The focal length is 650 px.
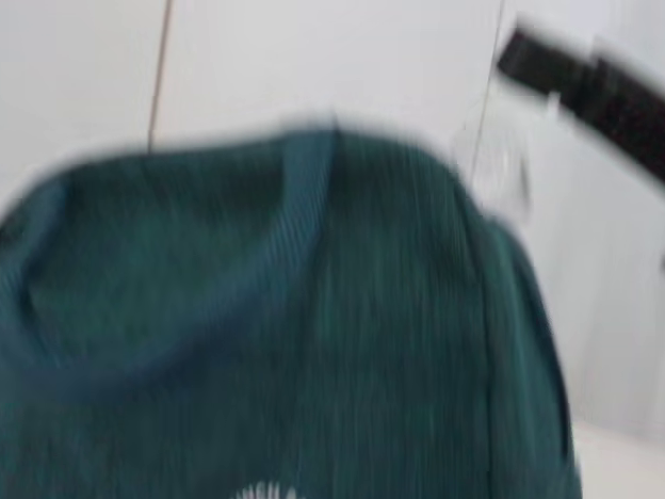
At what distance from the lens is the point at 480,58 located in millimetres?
654

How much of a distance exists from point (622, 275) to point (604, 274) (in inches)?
2.29

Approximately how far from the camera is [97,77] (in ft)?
1.30

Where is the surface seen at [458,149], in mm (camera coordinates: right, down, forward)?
(126, -100, 653)

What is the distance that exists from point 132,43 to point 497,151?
42.0 centimetres

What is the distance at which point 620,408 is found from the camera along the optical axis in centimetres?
102.1

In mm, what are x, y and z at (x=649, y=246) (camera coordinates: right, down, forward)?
(484, -4, 1011)

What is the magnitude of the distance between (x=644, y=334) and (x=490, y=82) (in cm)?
58.3

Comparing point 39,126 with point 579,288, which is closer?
point 39,126

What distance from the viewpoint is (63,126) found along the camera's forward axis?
386 millimetres

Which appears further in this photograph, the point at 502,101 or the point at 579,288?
the point at 579,288

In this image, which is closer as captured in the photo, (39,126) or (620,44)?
(39,126)

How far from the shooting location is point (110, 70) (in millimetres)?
400

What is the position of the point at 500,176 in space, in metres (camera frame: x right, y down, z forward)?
(0.182, -0.079, 0.711)

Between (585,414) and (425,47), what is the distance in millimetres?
608

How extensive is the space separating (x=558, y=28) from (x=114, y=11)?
20.98 inches

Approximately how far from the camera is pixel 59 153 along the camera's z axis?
15.20 inches

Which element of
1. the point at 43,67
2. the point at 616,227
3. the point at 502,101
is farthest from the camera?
the point at 616,227

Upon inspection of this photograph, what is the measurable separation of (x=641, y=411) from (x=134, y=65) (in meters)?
0.99

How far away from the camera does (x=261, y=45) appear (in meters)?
0.47

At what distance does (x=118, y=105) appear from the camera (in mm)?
407

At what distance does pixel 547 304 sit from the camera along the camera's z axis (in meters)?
0.82

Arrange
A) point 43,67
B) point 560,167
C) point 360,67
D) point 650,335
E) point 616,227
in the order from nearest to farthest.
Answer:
point 43,67 → point 360,67 → point 560,167 → point 616,227 → point 650,335
